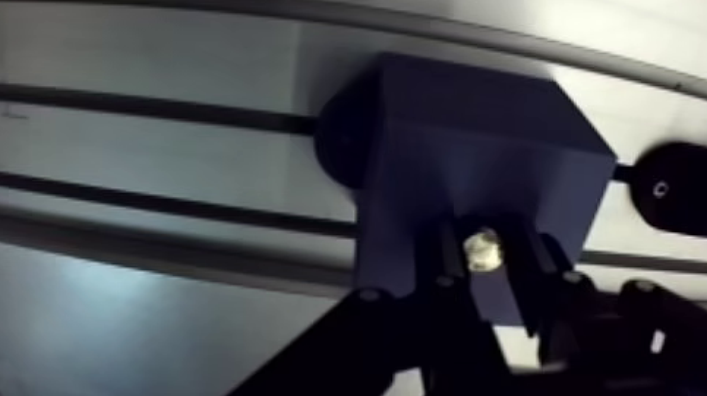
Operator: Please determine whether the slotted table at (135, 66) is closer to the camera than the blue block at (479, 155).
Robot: nope
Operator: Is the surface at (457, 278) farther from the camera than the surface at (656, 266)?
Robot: nope
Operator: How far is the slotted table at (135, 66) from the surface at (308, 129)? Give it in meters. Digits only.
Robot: 0.081
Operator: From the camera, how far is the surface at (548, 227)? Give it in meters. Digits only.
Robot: 0.178
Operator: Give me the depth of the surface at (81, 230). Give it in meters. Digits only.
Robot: 0.270
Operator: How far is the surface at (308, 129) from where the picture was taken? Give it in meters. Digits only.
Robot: 0.242
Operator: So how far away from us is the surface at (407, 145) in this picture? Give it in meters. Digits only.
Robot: 0.164
